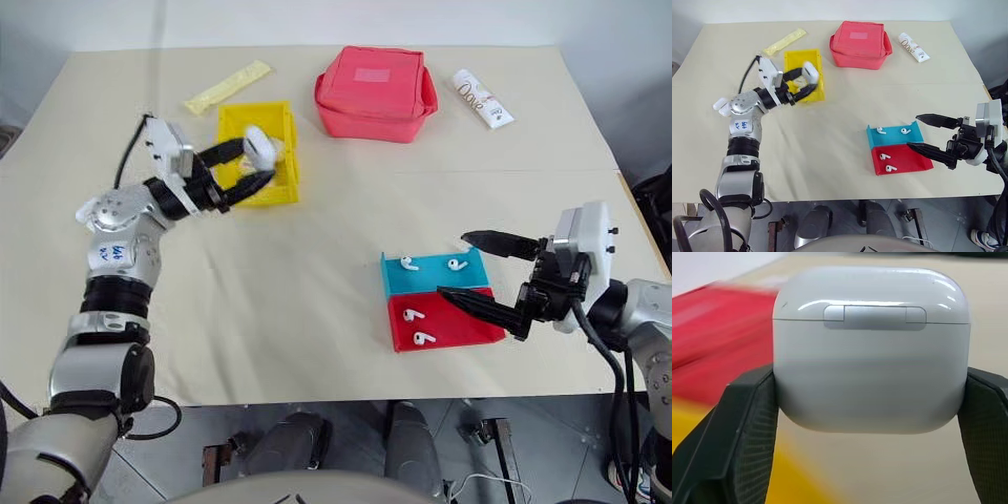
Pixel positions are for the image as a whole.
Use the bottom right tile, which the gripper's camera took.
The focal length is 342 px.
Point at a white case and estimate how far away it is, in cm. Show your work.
Location: (872, 349)
Endpoints: (773, 350), (968, 350)
Size in the image = 968 − 773 = 195 px
Real size ≈ 5.0 cm
Depth = focal length × real size / size in the image = 342 × 5.0 / 195 = 8.8 cm
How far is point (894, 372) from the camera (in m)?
0.087
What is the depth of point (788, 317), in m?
0.087
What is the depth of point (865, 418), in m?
0.090
